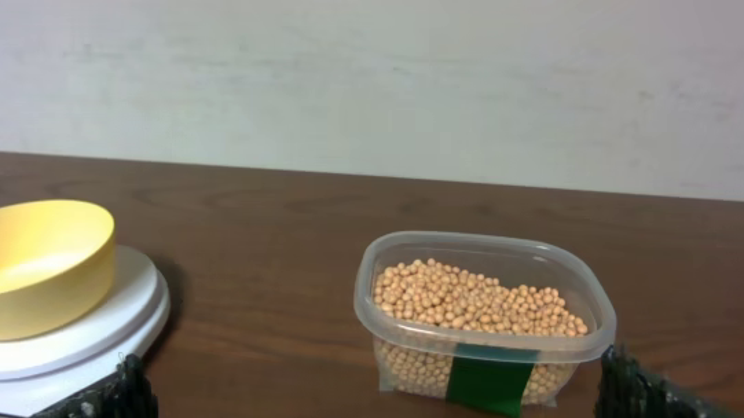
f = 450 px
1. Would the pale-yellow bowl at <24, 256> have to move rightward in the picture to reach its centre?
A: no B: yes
B: yes
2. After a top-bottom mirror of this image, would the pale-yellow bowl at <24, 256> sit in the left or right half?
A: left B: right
A: left
